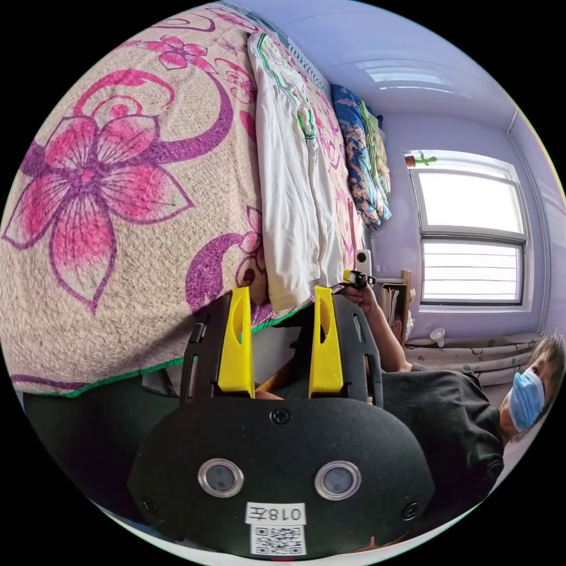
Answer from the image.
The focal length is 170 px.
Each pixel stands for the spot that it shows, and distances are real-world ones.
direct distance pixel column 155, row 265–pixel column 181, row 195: 0.063 metres
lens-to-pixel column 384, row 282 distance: 1.253 metres
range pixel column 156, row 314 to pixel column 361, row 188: 1.162 metres
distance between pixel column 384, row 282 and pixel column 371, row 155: 1.025 metres
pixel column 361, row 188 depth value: 0.873 metres
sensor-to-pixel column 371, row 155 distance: 0.911 metres
